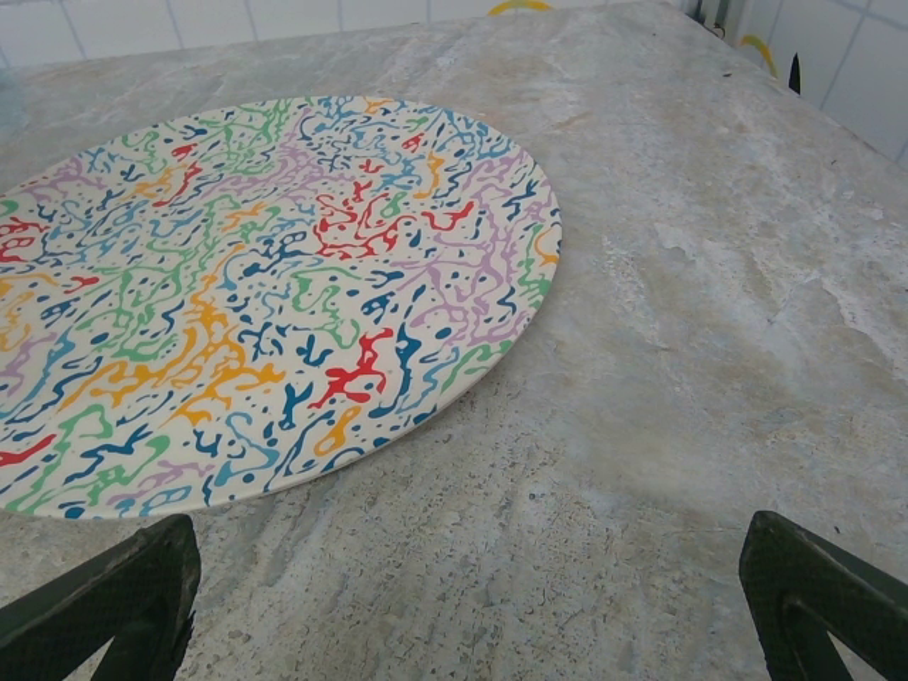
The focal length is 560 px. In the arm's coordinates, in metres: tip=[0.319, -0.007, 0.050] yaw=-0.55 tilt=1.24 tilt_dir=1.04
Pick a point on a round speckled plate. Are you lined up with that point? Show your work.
Round speckled plate: at (257, 284)
Where the gripper would land if lowered vertically: (481, 629)
Offset right in the image ≈ -0.082 m
Offset up in the image ≈ 0.121 m
Image right, in the arm's axes = (cos(yaw), sin(yaw)) = (cos(-0.55), sin(-0.55)) = (0.853, -0.523)
Image up, in the arm's axes = (-sin(yaw), cos(yaw)) = (0.523, 0.853)
Move = offset right × image right + offset up × image up = -0.082 × (0.853, -0.523) + 0.121 × (0.523, 0.853) = (-0.007, 0.146) m
Target = tip + move = (0.319, -0.007) + (-0.007, 0.146) = (0.312, 0.139) m
Distance to move = √((-0.007)² + 0.146²) = 0.146 m
Lined up (within 0.02 m)? 0.146 ≥ 0.02, so no
